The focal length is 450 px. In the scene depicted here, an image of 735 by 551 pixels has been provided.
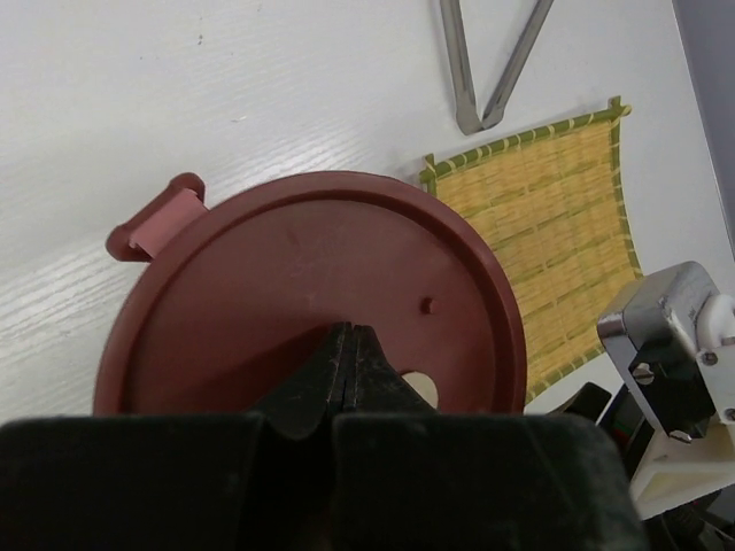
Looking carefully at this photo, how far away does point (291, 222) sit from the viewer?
0.442ft

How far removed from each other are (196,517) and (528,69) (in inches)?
16.42

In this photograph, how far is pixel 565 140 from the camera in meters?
0.378

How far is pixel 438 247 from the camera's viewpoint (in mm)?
156

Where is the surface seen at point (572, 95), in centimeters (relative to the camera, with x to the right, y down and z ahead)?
(17.8, -16.4, 39.3)

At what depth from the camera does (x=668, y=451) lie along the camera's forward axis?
0.413 feet

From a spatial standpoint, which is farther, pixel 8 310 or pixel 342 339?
pixel 8 310

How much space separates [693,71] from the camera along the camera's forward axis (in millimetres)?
465

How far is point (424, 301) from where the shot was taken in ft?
0.502

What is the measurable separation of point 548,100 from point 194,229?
1.173 feet

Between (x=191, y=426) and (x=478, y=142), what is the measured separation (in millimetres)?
358

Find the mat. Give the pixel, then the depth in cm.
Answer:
(551, 230), 38.5 cm

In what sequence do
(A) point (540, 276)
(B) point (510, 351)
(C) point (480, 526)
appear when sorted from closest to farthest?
(C) point (480, 526), (B) point (510, 351), (A) point (540, 276)

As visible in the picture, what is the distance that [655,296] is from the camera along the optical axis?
0.131 meters

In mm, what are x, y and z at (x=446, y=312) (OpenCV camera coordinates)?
(26, 11, 155)

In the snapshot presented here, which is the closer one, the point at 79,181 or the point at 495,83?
the point at 79,181

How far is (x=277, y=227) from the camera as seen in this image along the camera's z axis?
0.133m

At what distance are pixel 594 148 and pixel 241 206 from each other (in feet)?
1.189
